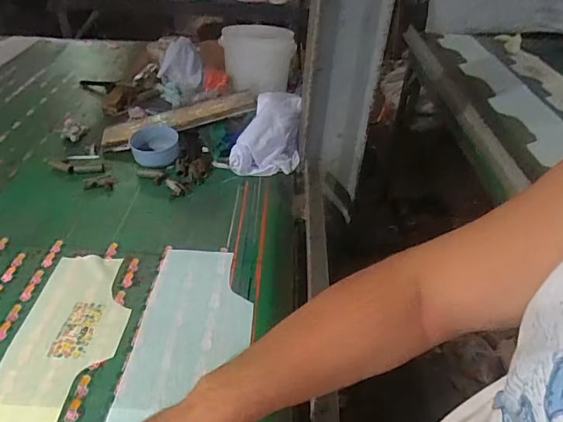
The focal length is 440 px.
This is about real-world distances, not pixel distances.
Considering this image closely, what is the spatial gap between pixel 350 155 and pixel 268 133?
23.5 cm

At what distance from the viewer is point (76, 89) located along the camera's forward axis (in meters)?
1.363

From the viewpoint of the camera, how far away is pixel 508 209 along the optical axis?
0.371m

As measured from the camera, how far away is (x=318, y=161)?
1.092 metres

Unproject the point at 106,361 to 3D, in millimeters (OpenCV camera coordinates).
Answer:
(-252, 216, 635)

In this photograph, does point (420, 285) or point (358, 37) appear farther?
point (358, 37)

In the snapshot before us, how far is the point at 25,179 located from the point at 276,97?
24.31 inches

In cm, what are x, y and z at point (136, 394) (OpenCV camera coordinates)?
(-19.4, 24.5, 59.0)

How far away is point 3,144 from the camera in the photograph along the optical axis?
1.090 metres

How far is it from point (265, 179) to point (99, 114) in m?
0.577

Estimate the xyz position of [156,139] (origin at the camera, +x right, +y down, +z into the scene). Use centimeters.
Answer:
(-30.4, -17.4, 107.0)

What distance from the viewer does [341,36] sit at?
1014 mm

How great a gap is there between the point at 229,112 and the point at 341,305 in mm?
804

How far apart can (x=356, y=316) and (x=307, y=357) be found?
6.0 centimetres

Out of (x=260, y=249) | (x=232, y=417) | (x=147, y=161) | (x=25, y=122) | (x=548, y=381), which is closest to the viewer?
(x=548, y=381)

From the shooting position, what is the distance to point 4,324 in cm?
67.6

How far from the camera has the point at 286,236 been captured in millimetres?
917

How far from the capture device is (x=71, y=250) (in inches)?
31.95

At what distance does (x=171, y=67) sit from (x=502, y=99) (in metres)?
1.054

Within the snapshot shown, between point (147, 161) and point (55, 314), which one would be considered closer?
point (55, 314)

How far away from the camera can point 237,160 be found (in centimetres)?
100.1

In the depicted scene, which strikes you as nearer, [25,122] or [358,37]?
[358,37]

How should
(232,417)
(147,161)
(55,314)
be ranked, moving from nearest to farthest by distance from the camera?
(232,417), (55,314), (147,161)
